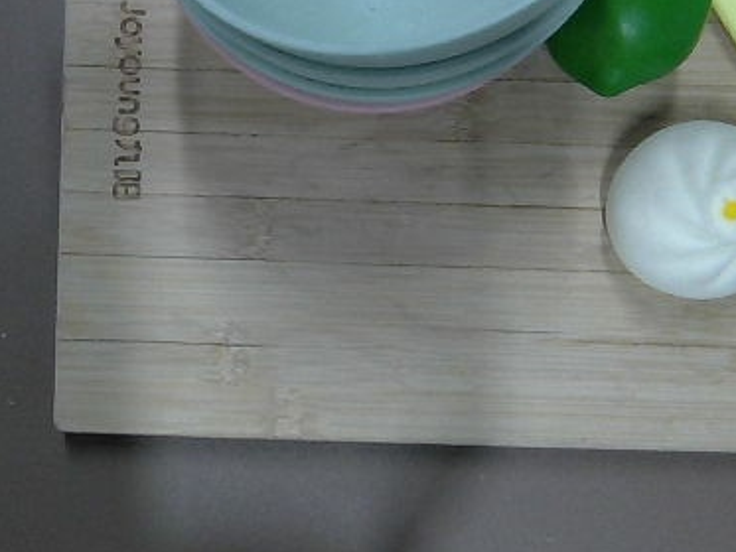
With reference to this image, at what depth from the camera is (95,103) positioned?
1.041 ft

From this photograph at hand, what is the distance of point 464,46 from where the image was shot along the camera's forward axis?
217 millimetres

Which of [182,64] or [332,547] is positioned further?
[332,547]

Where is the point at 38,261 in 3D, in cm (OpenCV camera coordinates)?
(-12.1, -0.5, 32.7)

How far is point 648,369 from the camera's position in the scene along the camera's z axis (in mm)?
341

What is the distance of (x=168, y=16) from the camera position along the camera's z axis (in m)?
0.318

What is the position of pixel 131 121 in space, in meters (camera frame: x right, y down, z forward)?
(-0.085, -0.055, 0.319)

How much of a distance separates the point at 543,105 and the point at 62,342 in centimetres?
19.3

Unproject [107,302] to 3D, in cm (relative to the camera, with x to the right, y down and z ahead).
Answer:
(-9.4, 1.0, 32.2)

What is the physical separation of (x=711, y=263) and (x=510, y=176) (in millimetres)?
72

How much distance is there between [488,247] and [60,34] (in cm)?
17.5

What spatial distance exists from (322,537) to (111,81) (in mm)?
183

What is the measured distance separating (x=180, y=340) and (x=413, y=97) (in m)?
0.130

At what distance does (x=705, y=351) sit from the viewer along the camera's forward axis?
1.123 feet

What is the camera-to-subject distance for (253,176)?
12.75 inches

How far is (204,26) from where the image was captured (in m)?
0.245

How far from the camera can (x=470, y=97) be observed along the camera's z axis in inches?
13.00

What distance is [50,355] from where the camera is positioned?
329 millimetres

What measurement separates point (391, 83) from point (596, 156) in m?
0.123

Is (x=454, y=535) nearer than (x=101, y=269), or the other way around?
(x=101, y=269)

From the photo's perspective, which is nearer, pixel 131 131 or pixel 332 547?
pixel 131 131
